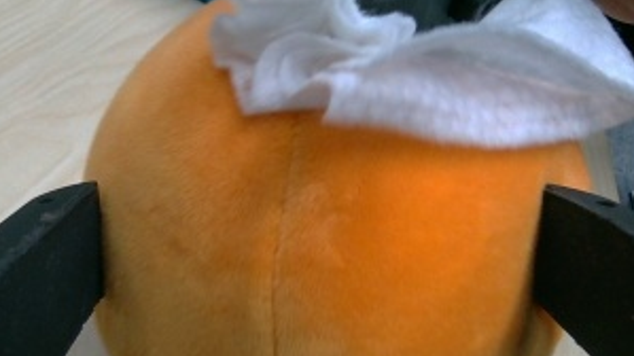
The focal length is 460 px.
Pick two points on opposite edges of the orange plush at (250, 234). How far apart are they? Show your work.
Actual span ≈ 9.7 cm
Opposite edges: (87, 169), (547, 355)
Apparent span = √((547 − 87)² + (355 − 169)²) = 496 px
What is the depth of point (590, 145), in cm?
25.0
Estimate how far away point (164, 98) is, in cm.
8.2
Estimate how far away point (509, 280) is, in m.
0.077
